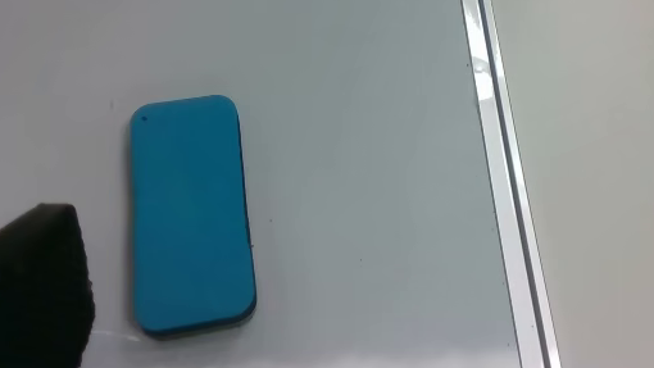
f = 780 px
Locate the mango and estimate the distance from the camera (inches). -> not in frame
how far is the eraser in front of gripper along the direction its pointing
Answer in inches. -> about 9.1 inches
